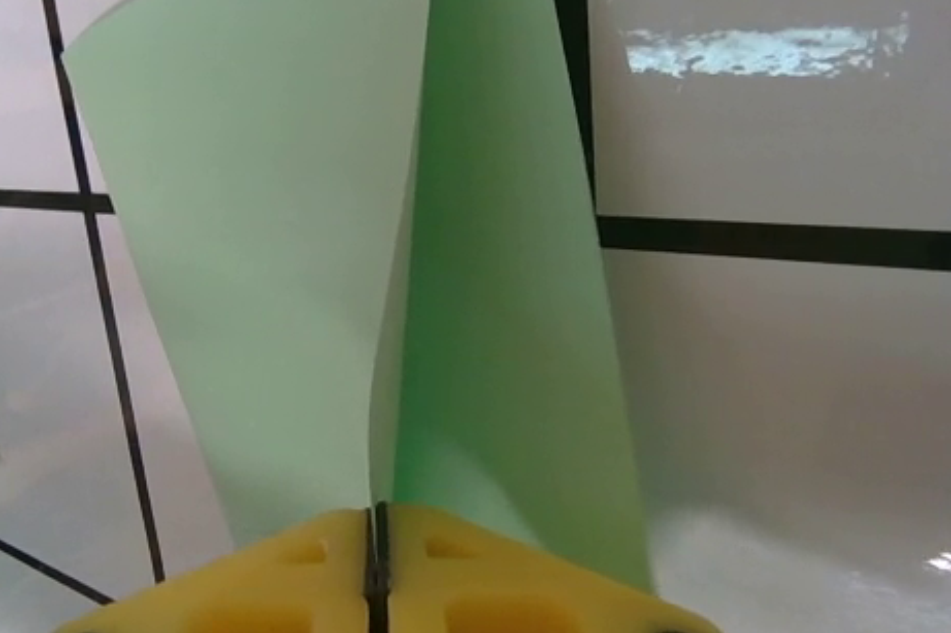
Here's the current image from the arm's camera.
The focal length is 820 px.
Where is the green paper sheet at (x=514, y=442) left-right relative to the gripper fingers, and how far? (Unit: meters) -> Right: 0.019 m
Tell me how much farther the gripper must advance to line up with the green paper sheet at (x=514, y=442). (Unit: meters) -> Around 0.020 m
